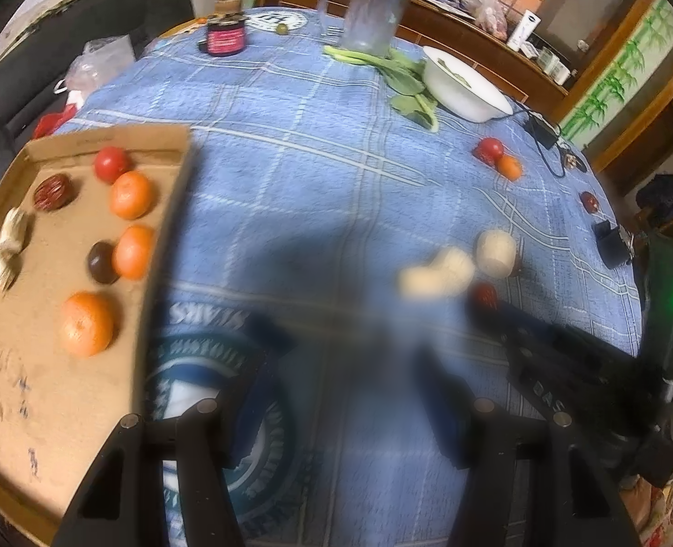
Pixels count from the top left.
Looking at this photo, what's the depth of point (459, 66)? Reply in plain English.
The image puts point (459, 66) at a depth of 318 millimetres.
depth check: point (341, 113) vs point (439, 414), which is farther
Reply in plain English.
Between point (439, 414) and point (341, 113), the one that lies farther from the camera is point (341, 113).
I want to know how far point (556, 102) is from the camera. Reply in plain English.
The image puts point (556, 102) at a depth of 577 millimetres.
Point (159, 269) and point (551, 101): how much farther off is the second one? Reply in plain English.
Depth-wise, point (551, 101) exceeds point (159, 269) by 433 millimetres.
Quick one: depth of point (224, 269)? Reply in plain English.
Looking through the camera, point (224, 269) is about 164 millimetres away.
